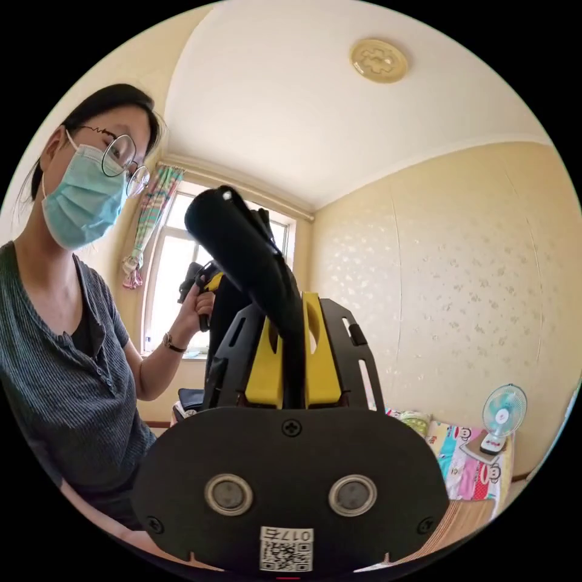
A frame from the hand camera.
From the viewpoint of this photo, the surface at (175, 170) is 1.53 m away.
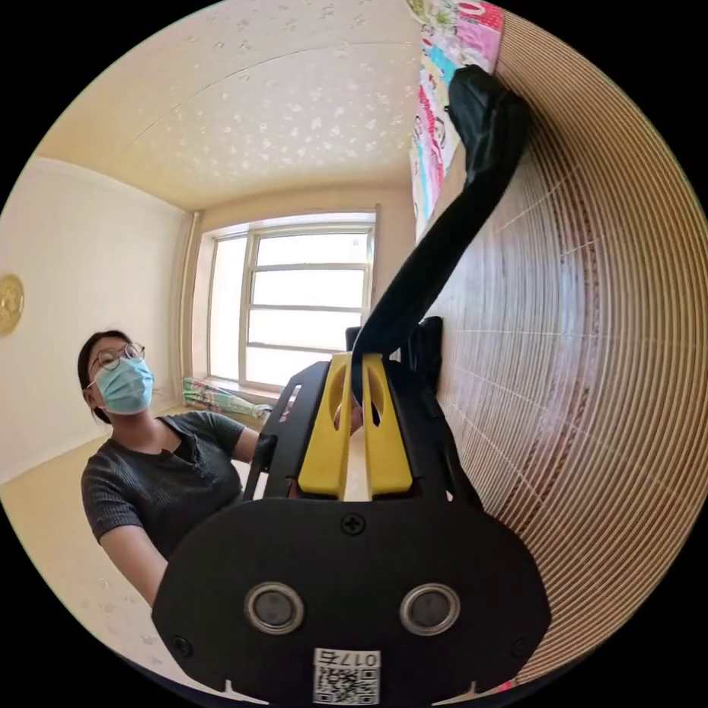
From the viewpoint of this photo, the surface at (206, 214) is 1.97 m away.
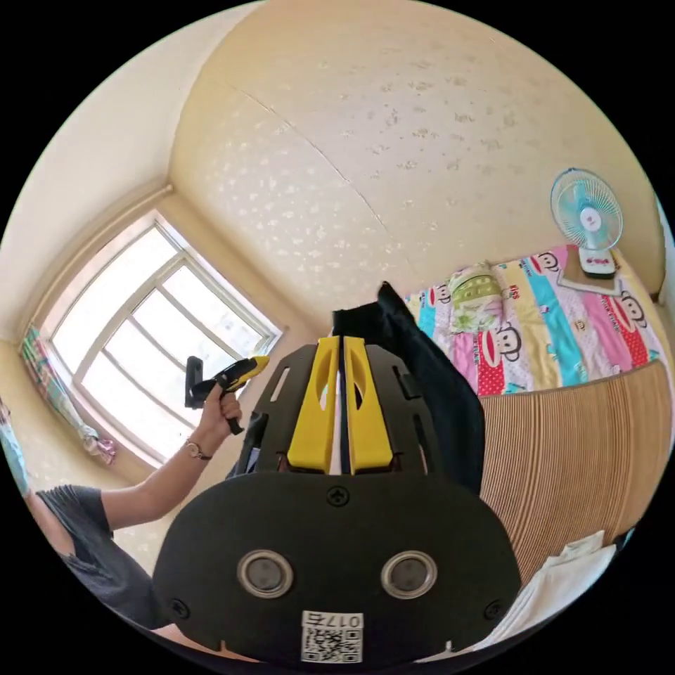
From the viewpoint of this photo, the surface at (261, 292) is 1.99 m away.
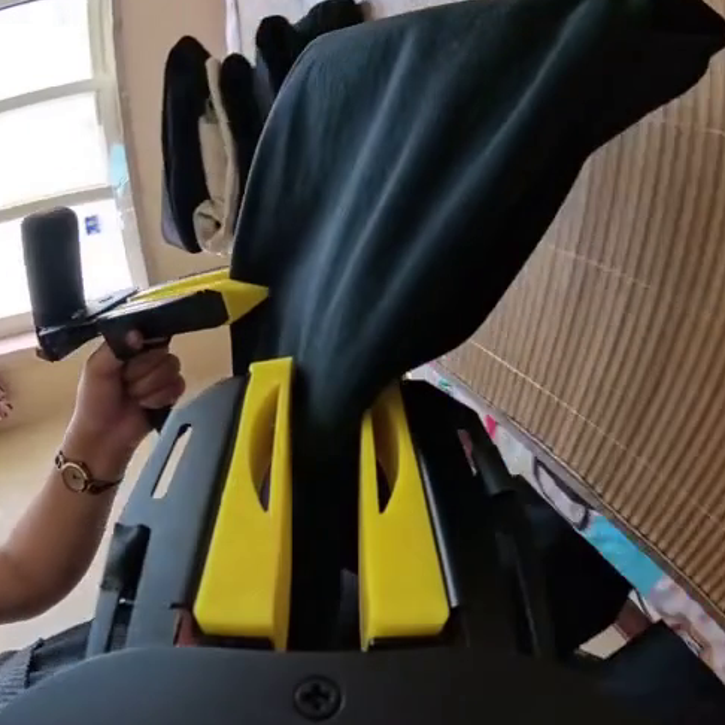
From the viewpoint of this photo, the surface at (655, 173) is 0.21 m away.
